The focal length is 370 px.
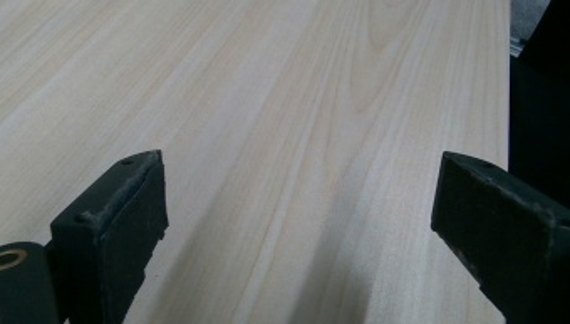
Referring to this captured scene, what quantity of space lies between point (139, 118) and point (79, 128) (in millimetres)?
22

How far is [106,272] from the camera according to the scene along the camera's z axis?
60mm

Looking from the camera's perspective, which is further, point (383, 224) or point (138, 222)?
point (383, 224)

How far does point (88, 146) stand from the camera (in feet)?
0.425

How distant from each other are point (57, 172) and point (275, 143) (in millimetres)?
79

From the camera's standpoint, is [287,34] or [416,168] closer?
[416,168]

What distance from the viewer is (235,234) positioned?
0.410 ft

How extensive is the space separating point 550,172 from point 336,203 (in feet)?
0.653

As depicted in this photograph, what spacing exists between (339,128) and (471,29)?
11.3 cm

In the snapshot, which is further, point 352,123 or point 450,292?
point 352,123

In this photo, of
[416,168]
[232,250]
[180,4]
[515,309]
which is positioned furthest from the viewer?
[180,4]

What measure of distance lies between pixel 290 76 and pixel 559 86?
0.850ft

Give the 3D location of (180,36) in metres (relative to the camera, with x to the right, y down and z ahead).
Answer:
(-0.048, -0.058, 0.163)

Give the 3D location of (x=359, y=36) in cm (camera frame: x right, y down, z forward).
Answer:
(3.8, -6.4, 18.6)

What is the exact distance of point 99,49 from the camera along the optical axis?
15.1 centimetres

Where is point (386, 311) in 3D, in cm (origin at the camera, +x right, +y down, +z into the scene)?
(3.3, 4.9, 12.2)

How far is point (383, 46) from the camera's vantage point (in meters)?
0.185

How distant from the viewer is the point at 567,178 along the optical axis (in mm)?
252

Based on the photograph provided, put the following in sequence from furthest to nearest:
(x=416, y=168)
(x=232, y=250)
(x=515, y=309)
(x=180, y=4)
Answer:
(x=180, y=4), (x=416, y=168), (x=232, y=250), (x=515, y=309)

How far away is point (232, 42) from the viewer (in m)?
0.167

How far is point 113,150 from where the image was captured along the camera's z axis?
0.131 m

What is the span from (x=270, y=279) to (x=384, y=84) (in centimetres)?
10.4

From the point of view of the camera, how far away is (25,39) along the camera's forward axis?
0.147 m
